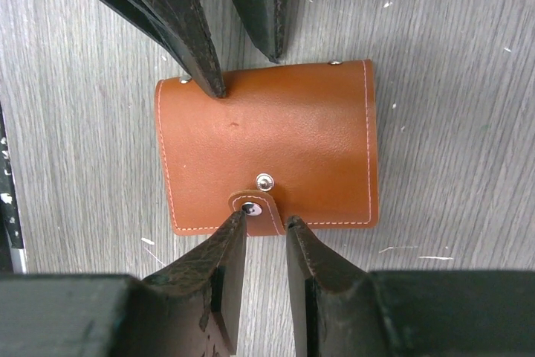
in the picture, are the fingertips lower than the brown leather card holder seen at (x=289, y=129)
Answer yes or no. Yes.
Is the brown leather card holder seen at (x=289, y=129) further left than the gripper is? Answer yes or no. No
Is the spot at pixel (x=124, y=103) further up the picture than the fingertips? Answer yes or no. Yes.
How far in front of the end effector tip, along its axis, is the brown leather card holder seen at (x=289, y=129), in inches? 1.1 in in the pointing direction.
